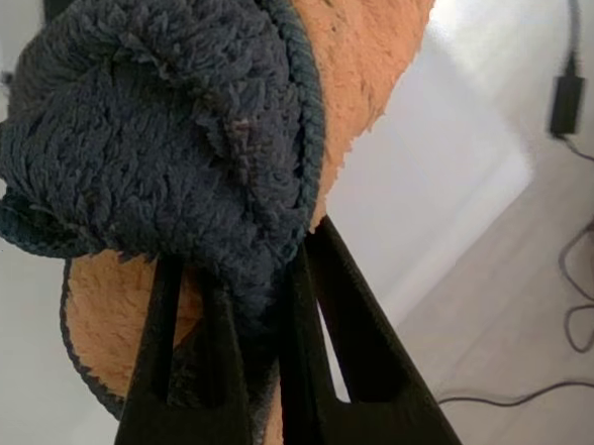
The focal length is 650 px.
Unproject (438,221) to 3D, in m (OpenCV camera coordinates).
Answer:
(0.062, 0.000, 0.307)

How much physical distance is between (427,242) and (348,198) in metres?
0.044

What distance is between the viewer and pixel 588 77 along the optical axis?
1346mm

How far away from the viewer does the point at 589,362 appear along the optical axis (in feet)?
4.682

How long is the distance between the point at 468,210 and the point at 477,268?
1.050 m

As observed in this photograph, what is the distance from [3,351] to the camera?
9.86 inches

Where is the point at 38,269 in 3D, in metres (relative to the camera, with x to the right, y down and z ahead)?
(-0.105, 0.019, 0.251)

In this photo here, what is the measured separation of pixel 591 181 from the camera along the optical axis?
54.29 inches

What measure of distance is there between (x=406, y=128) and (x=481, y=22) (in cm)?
105.9

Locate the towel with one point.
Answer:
(208, 125)

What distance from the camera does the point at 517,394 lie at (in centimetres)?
138.5

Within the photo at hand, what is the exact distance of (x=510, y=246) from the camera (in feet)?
4.404

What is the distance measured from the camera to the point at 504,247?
1.339 meters

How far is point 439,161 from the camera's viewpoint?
0.304m
